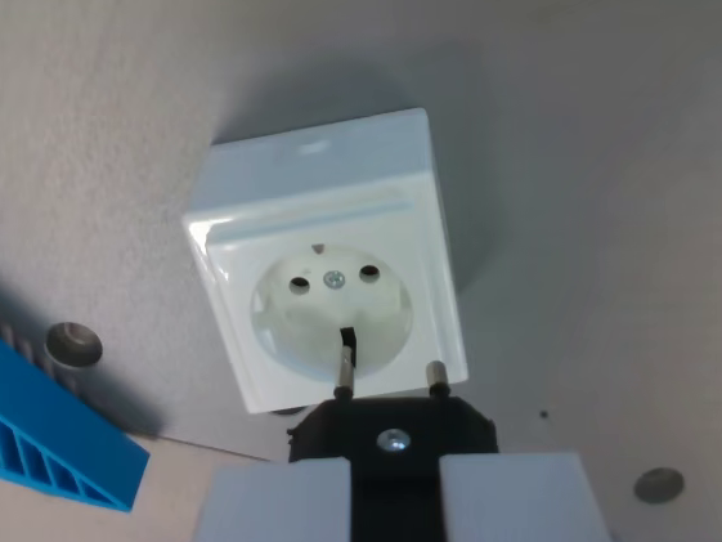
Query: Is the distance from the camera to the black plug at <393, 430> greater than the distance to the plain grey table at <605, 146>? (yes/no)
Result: No.
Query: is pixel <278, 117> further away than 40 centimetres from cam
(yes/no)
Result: No.
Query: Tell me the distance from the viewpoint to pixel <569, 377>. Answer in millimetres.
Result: It's 261 millimetres away.
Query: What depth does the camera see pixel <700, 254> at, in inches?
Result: The depth is 9.3 inches.
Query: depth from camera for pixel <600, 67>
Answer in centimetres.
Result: It's 20.9 centimetres away.
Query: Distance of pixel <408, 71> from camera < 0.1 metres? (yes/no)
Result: No.
